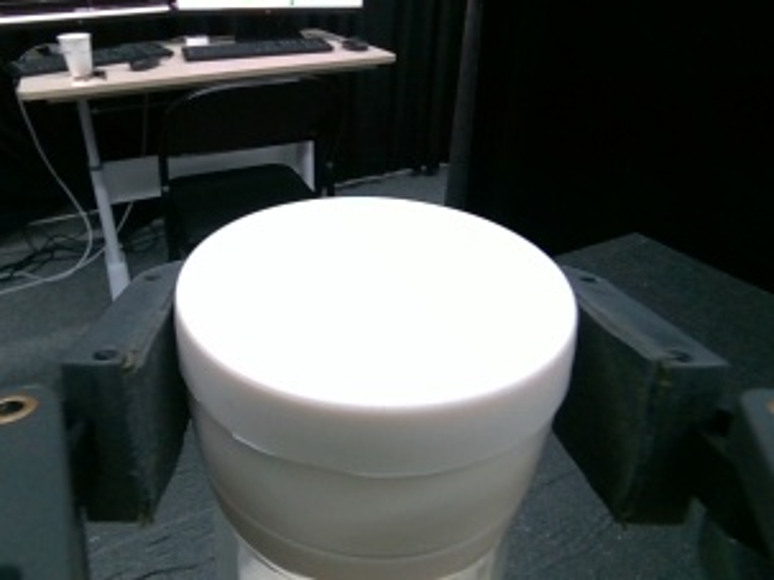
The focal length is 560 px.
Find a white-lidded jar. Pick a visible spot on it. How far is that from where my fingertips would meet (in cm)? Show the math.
Where the fingertips would meet: at (360, 310), depth ≈ 11.4 cm
White-lidded jar: at (376, 315), depth ≈ 6.2 cm
Forward = object depth − fingertip depth = 6.2 − 11.4 = -5.2 cm
Right of the fingertips ≈ -0.3 cm
Down from the fingertips ≈ -0.3 cm
Straight-line distance = √(forward² + right² + down²) = √((-5.2)² + (-0.3)² + (-0.3)²) = 5.2 cm
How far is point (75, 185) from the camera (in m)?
2.02
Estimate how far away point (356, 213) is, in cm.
8.2
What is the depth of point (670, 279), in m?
0.34
